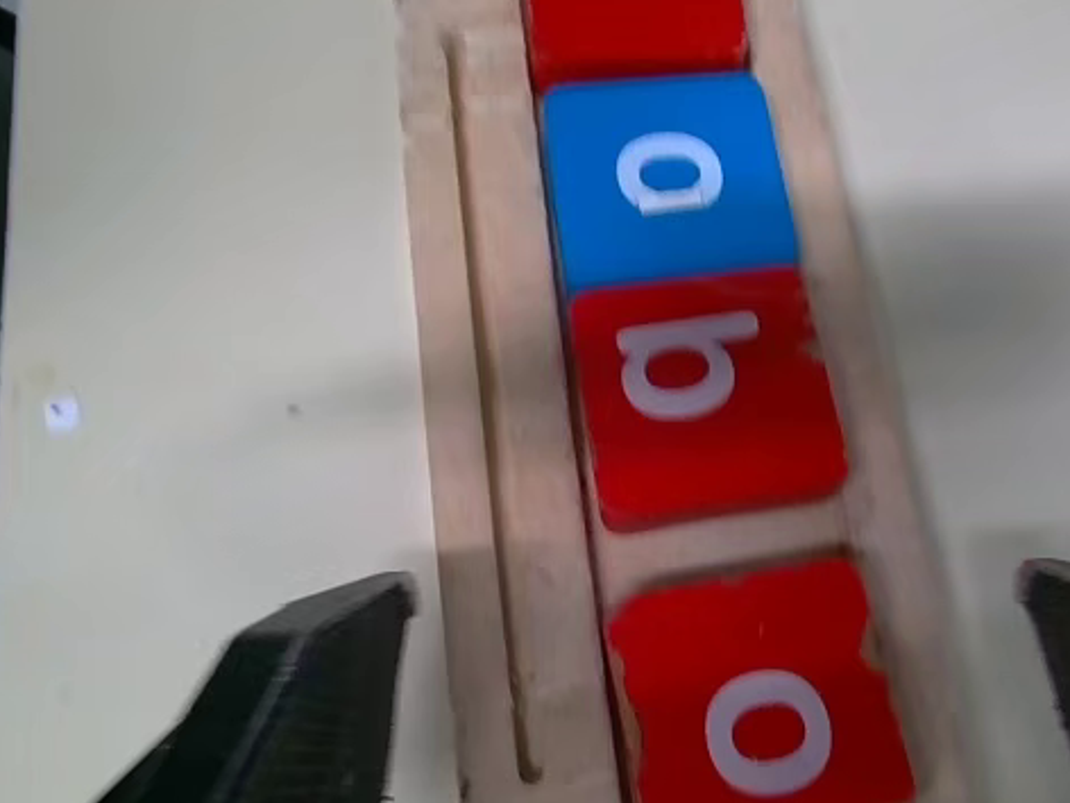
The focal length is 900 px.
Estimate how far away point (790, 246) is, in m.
0.12
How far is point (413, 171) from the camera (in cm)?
13.5
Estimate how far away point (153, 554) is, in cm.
12.9
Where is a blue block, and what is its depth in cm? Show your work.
Location: (665, 180)
Edge pixels: (548, 195), (777, 160)
Apparent size = sqrt((777 - 548)^2 + (195 - 160)^2) = 232 px
Actual size: about 3.3 cm
Distance = focal length * actual size / apparent size = 900 * 3.3 / 232 = 12.8 cm
